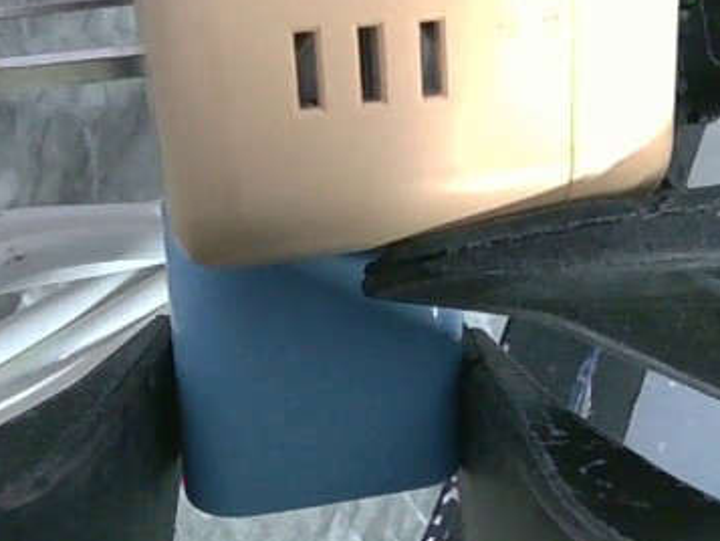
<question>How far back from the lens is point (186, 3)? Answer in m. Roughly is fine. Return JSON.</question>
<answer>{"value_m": 0.08}</answer>
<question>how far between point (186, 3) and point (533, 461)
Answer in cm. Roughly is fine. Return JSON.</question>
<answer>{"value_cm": 6}</answer>
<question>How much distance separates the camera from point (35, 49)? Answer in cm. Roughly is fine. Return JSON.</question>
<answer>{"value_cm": 21}</answer>
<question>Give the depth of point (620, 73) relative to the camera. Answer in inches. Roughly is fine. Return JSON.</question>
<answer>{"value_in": 4}</answer>
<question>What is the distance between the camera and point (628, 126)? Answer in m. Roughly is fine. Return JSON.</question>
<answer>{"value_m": 0.09}</answer>
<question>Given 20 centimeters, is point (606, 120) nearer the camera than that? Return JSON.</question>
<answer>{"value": true}</answer>
